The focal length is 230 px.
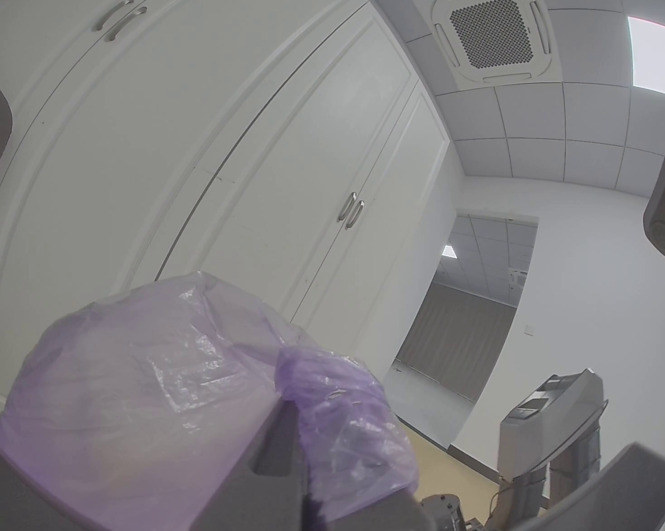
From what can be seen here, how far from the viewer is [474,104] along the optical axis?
1727 millimetres

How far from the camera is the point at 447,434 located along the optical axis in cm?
214.5

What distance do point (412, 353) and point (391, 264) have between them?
5.91 m

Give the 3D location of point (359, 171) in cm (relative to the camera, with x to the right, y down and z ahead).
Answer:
(9.1, -30.8, 73.6)

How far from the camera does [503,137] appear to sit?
73.99 inches

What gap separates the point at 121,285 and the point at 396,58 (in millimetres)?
1173

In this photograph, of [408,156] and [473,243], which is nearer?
[408,156]

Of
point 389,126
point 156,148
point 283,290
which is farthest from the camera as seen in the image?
point 389,126

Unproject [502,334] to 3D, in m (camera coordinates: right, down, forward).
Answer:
(4.390, 1.742, 5.220)

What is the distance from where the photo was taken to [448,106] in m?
1.91

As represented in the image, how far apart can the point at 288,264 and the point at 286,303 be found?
12.0 cm

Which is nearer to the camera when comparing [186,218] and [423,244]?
[186,218]

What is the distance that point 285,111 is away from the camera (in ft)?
1.72

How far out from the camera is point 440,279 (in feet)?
21.43

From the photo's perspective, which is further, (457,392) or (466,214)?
(457,392)

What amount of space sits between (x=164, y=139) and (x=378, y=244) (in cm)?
75.2

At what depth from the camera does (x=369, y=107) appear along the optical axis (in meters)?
0.70

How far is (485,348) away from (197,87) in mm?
7003

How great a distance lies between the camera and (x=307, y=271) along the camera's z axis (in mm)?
696

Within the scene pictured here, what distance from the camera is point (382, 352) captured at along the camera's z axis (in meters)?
2.25

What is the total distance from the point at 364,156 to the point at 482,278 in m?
5.62

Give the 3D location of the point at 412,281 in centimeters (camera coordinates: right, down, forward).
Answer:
(80.2, 16.0, 230.5)

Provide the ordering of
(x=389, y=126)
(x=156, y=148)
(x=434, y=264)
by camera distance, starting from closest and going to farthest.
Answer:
(x=156, y=148) → (x=389, y=126) → (x=434, y=264)
